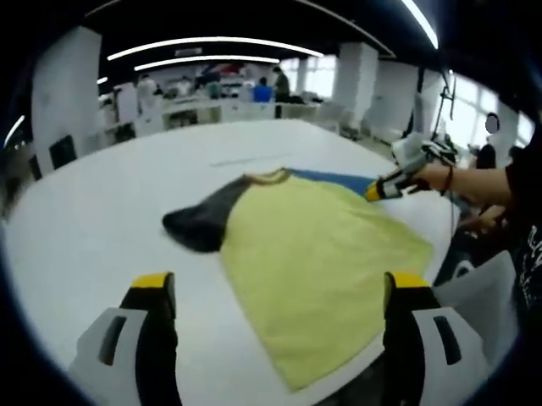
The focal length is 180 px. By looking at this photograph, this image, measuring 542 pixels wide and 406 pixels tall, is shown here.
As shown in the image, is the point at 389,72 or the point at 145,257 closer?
the point at 145,257

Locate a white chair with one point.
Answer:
[483, 283]

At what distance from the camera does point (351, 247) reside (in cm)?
28.6

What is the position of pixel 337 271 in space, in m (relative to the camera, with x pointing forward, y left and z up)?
(0.246, -0.090, -0.110)

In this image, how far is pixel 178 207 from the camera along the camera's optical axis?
0.336 meters

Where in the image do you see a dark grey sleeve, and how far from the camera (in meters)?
(199, 222), 0.264 meters

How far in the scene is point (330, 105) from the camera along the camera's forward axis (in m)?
2.334

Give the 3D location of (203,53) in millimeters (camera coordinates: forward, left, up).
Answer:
(4181, 2493, 4870)

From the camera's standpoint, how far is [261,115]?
2.341 meters

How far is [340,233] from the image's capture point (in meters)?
0.313

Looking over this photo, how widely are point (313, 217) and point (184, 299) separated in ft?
0.873

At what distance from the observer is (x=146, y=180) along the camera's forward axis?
16.28 inches

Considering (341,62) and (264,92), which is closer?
(264,92)

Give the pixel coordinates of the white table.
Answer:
[102,220]

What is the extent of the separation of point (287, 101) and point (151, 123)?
2.050 metres

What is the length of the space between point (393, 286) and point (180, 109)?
2.496 m

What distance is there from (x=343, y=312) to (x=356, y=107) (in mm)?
4471

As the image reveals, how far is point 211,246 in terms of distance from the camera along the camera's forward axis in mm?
260

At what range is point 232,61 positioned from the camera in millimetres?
4723

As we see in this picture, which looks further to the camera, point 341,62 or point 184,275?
point 341,62
